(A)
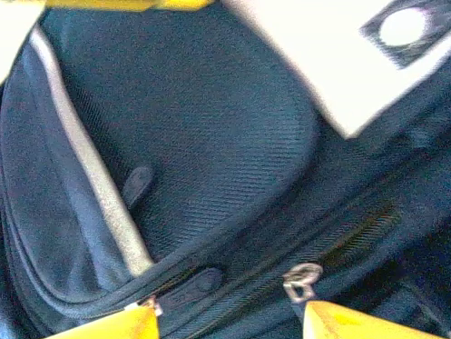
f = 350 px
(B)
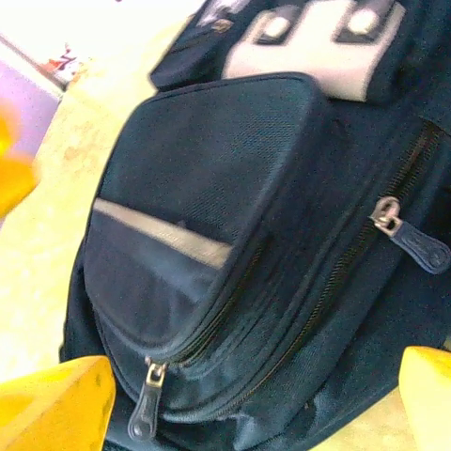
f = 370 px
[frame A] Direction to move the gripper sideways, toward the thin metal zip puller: right.
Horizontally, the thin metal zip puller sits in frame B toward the right.
